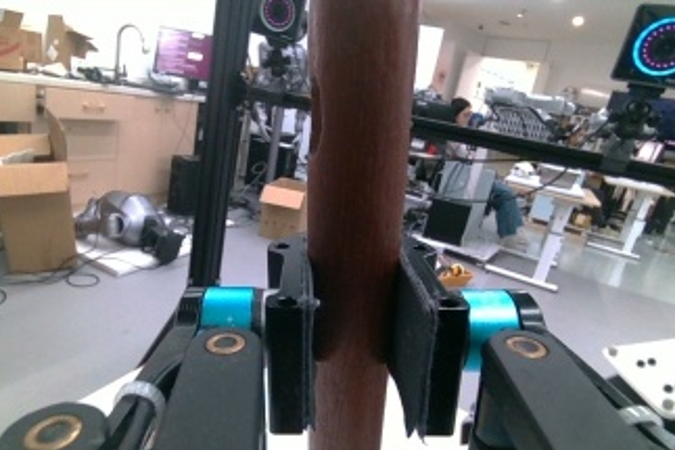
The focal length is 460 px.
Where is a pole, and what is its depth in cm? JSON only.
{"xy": [362, 30], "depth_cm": 7.8}
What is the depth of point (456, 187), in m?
3.765
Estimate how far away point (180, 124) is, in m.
3.236
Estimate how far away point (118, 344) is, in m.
1.681
